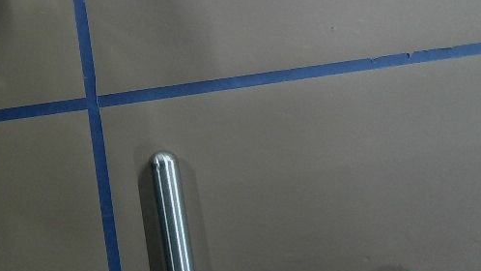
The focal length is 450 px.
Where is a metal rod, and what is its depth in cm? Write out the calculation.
Pixel: (167, 179)
Edge pixels: (164, 240), (187, 236)
Span in pixels = sqrt((187 - 164)^2 + (240 - 236)^2) = 23 px
Real span ≈ 1.9 cm
Distance = focal length * real span / span in pixels = 450 * 1.9 / 23 = 37.2 cm
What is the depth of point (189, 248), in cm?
35.4
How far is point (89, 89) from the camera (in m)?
0.368
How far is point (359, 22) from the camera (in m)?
0.375
